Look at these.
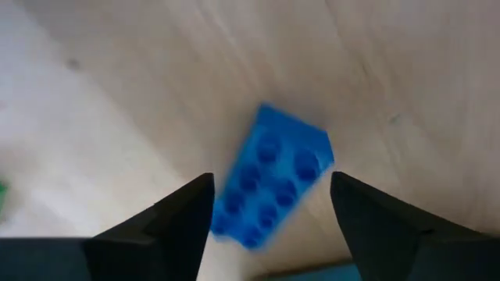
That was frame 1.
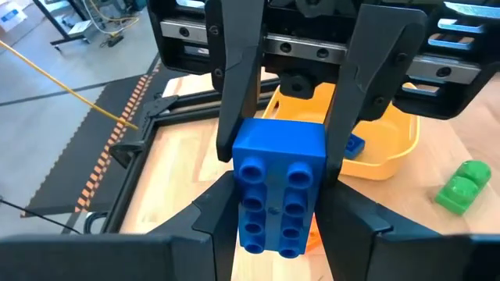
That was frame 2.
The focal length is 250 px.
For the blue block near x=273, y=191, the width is 3.0 centimeters.
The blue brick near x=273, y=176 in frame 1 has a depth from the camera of 9.5 centimeters.
